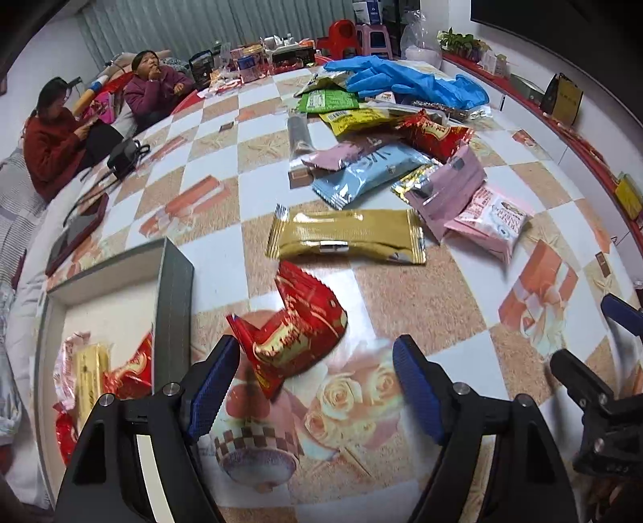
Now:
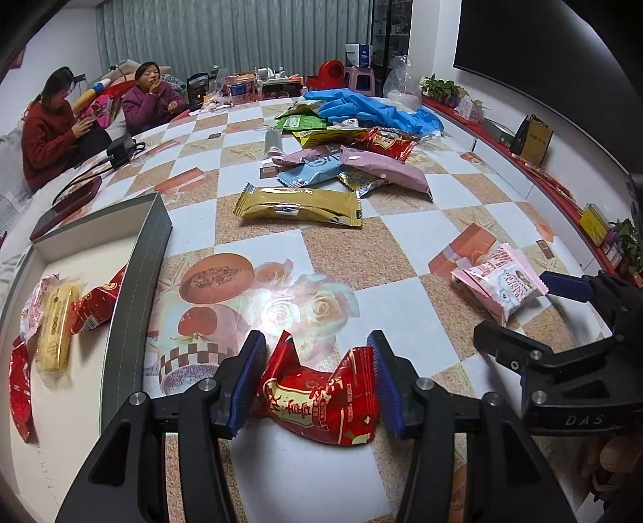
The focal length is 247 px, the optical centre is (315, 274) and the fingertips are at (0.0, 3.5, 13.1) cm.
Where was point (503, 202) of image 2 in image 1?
[564, 203]
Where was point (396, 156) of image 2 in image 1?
[452, 148]
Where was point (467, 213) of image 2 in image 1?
[532, 225]
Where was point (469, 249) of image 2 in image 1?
[538, 280]
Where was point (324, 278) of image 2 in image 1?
[387, 344]
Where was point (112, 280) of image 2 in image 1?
[140, 348]
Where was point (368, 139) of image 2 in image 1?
[416, 125]
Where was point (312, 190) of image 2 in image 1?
[362, 212]
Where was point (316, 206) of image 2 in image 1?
[371, 241]
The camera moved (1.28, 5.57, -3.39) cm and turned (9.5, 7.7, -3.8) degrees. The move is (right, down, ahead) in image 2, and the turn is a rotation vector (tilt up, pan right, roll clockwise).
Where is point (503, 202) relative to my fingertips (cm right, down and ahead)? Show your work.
Same point in image 1: (564, 203)
Lens distortion: large, but it mostly cancels out here
Corrected for the turn = (564, 203) rotated by (-9.5, -7.7, 3.8) degrees = (502, 264)
Disparity in y = 264 - 202 = 62 px
Pixels from centre = 264 - 274 = -10 px
Depth = (focal length * move down - pixels from centre * move ahead) / disparity = (247 * 5.57 - (-10) * (-3.39)) / 62 = (1375.79 - 33.9) / 62 = 1341.89 / 62 = 21.6 cm
Right of the camera: about 21.8 cm
Down from the camera: about -8.4 cm
Offset = (right, down, depth) - fingertips = (21.8, -8.4, 21.6) - (0.0, 3.5, 13.1) = (21.8, -11.9, 8.5) cm
Between the fingers? no
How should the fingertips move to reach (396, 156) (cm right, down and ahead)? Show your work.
Same point in image 1: (452, 148)
Lens distortion: large, but it mostly cancels out here
Corrected for the turn = (452, 148) rotated by (-9.5, -7.7, 3.8) degrees = (410, 209)
Disparity in y = 209 - 156 = 53 px
Pixels from centre = 209 - 274 = -65 px
Depth = (focal length * move down - pixels from centre * move ahead) / disparity = (247 * 5.57 - (-65) * (-3.39)) / 53 = (1375.79 - 220.35) / 53 = 1155.44 / 53 = 21.8 cm
Right of the camera: about 8.2 cm
Down from the camera: about -11.8 cm
Offset = (right, down, depth) - fingertips = (8.2, -11.8, 21.8) - (0.0, 3.5, 13.1) = (8.2, -15.3, 8.7) cm
Between the fingers? no
